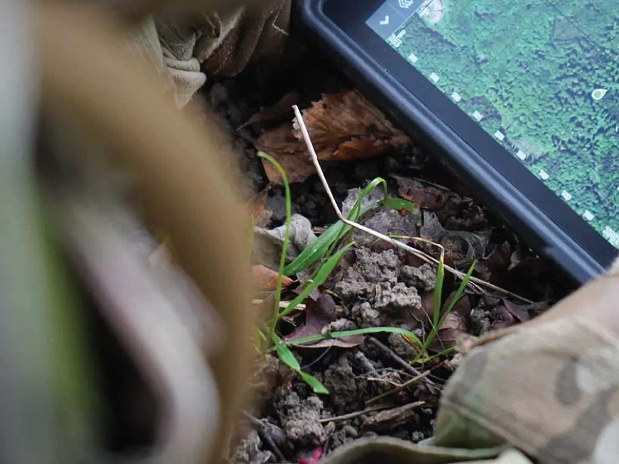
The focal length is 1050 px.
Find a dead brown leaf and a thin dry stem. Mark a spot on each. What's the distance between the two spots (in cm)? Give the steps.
Dead brown leaf: pixel (330, 135), depth ≈ 33.5 cm
Thin dry stem: pixel (376, 232), depth ≈ 32.2 cm
Offset across the image ≈ 3.3 cm
Depth offset = 33.5 - 32.2 = 1.3 cm
Distance = sqrt(offset across the image^2 + depth offset^2) = sqrt(3.3^2 + 1.3^2) = 3.5 cm
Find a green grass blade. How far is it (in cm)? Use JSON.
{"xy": [284, 238], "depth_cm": 31.0}
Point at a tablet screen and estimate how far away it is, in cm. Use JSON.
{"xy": [574, 46], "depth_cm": 33.5}
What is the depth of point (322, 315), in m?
0.31
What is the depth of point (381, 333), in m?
0.31
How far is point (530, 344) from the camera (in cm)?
23.6
